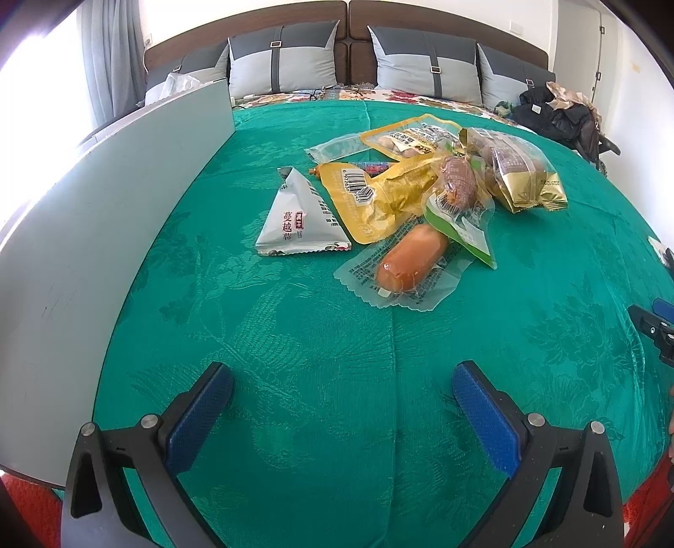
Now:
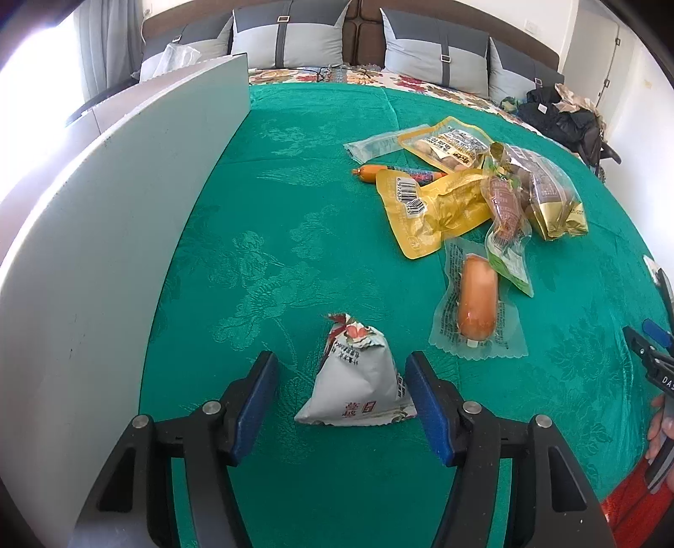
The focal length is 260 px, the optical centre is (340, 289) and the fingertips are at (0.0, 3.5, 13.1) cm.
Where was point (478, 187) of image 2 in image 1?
[435, 169]
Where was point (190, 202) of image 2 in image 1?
[166, 211]
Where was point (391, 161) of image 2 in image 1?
[352, 160]
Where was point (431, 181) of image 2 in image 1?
[385, 170]
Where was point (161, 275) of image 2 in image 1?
[134, 270]
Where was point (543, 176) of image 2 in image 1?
[508, 150]
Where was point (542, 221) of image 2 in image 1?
[507, 194]
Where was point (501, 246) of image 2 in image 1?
[451, 214]
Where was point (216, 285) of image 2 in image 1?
[175, 274]
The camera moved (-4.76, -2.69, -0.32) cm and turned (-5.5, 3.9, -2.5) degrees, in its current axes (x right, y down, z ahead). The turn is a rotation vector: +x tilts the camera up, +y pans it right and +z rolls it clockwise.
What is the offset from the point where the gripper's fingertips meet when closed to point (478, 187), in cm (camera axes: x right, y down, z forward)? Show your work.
Match in image 1: (435, 169)
Lens distortion: too large to triangulate
Estimated depth ≈ 18.7 cm
Right of the camera ≈ 11.8 cm
Down from the camera ≈ -8.7 cm
Offset = (right, down, depth) - fingertips = (11.8, -8.7, 18.7) - (0.0, 3.5, 13.1) = (11.8, -12.2, 5.6) cm
Between the fingers? no
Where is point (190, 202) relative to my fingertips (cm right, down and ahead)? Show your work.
Match in image 1: (166, 211)
Lens distortion: too large to triangulate
Estimated depth ≈ 17.4 cm
Right of the camera ≈ -12.0 cm
Down from the camera ≈ -6.9 cm
Offset = (right, down, depth) - fingertips = (-12.0, -6.9, 17.4) - (0.0, 3.5, 13.1) = (-12.0, -10.4, 4.3) cm
Between the fingers? no
